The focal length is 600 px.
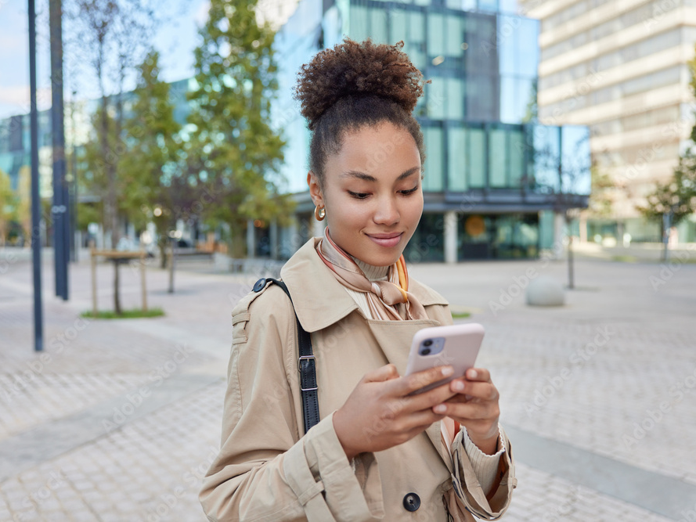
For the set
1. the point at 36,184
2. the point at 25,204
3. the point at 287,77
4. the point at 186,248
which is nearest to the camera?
the point at 36,184

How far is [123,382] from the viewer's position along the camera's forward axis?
6941 mm

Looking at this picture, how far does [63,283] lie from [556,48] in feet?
253

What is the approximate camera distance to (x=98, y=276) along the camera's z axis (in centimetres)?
2550

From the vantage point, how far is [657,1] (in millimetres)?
62606

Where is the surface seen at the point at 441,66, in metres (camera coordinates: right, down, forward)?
(5.15, -10.75, 33.42)

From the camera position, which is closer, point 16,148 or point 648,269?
point 648,269

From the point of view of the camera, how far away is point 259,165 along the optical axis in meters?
24.9

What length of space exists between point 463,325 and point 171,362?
7.57m

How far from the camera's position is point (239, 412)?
4.32ft

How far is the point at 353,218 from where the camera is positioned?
142 cm

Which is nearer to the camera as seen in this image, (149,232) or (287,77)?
(287,77)

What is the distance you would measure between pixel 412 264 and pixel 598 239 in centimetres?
4401

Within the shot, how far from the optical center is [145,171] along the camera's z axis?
901 inches

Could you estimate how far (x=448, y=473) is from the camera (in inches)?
56.4

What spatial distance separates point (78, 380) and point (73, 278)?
63.1ft

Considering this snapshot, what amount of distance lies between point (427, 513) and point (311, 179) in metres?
0.86

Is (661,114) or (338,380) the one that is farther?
(661,114)

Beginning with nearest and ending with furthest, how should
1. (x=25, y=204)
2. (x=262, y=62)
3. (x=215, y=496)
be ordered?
(x=215, y=496)
(x=262, y=62)
(x=25, y=204)

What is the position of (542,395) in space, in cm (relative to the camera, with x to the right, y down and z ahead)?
(206, 142, 638)

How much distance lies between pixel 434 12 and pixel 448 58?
258 centimetres

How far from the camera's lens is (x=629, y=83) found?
220ft

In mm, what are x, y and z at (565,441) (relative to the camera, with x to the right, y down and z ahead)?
(1797, 1487, 4990)
